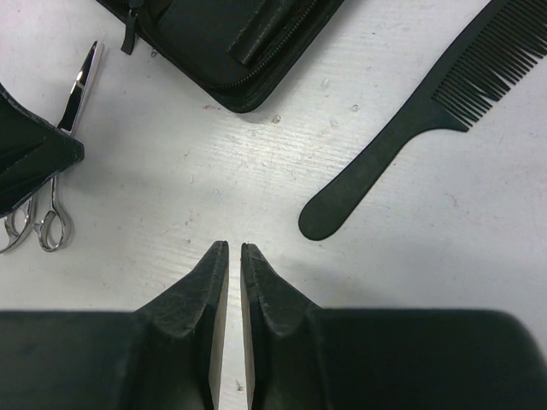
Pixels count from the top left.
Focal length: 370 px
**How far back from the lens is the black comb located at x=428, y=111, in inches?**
7.6 inches or so.

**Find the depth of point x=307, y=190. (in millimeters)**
Close to 208 millimeters.

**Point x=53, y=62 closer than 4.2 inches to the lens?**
Nope.

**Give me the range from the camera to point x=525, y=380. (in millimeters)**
32 millimeters.

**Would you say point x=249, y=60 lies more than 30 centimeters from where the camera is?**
Nope.

